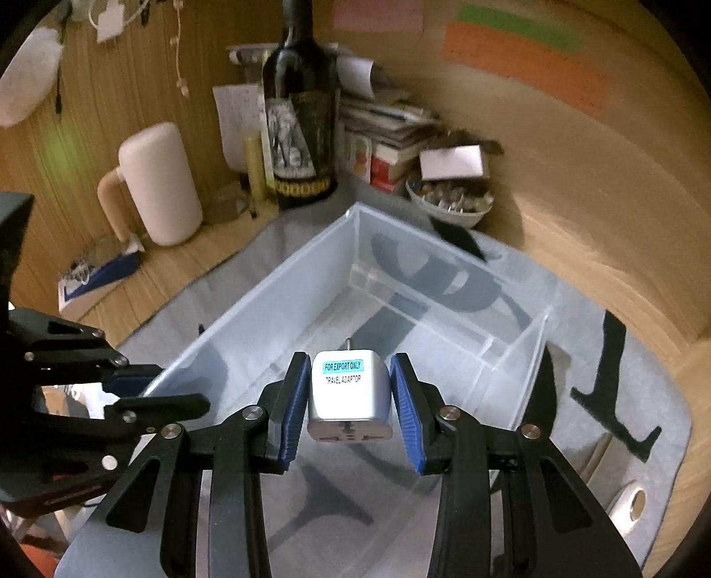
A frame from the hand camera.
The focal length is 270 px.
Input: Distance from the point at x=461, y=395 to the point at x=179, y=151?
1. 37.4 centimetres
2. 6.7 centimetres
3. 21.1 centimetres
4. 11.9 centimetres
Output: 1
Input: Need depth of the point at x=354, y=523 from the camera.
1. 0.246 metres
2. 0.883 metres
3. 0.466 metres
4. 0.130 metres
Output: 4
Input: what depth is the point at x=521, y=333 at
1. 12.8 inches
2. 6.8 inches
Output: 2
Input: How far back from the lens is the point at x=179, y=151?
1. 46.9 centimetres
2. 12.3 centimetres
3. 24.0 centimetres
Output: 3
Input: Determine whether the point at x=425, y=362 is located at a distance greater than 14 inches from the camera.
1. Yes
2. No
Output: 2
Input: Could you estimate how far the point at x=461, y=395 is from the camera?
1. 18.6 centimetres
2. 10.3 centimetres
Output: 1
